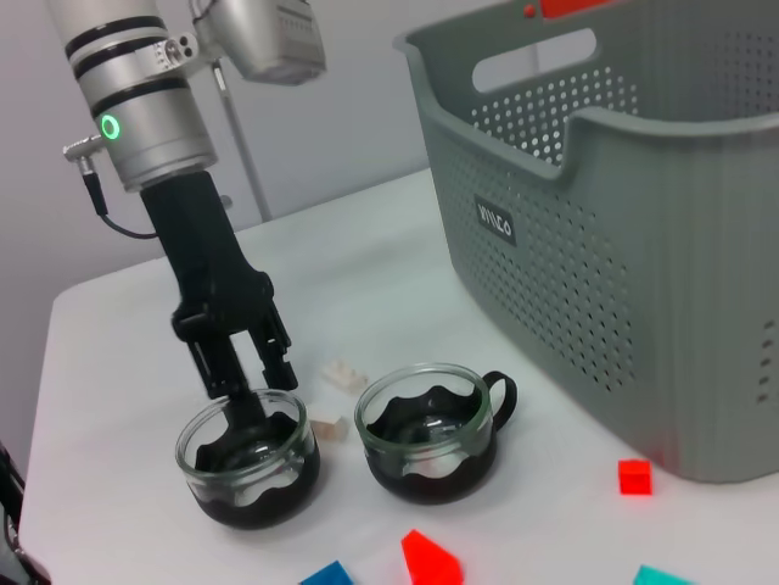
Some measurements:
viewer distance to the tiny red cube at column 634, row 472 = 38 cm
